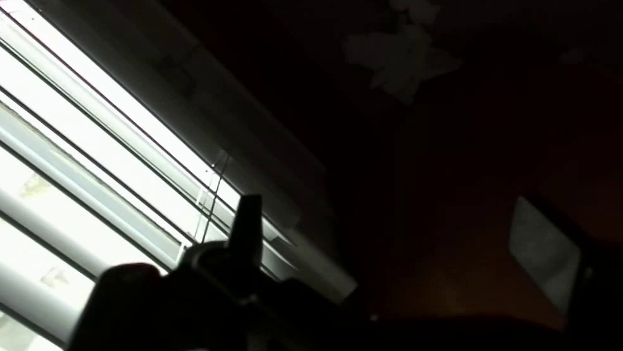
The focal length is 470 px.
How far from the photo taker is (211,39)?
3.159 ft

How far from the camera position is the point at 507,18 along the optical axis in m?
0.957

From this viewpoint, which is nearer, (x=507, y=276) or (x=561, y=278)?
(x=561, y=278)

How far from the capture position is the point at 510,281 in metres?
0.560

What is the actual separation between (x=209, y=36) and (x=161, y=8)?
10.8 centimetres

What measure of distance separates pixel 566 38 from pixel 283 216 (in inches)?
30.92

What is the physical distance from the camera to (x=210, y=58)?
962 mm

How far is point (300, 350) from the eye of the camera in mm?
83

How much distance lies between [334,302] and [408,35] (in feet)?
1.917

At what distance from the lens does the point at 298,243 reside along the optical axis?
22.44 inches

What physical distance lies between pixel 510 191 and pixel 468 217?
2.63 inches

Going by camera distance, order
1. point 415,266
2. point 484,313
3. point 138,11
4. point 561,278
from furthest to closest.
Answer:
1. point 138,11
2. point 415,266
3. point 484,313
4. point 561,278

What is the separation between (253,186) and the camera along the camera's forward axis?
51.4 cm

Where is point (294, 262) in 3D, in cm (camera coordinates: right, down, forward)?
(-2.2, 10.7, 57.7)

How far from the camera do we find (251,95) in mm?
1016

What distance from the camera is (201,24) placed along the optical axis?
0.948 metres

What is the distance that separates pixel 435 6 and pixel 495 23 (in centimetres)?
13.2

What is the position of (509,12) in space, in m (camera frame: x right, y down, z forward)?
(0.400, -0.332, 0.952)

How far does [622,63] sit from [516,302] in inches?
29.65

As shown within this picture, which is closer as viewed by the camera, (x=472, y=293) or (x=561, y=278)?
(x=561, y=278)

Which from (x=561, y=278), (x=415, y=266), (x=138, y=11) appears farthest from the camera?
(x=138, y=11)

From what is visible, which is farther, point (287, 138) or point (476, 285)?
point (287, 138)

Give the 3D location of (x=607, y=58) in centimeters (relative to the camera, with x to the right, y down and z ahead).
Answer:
(63.1, -25.0, 101.1)
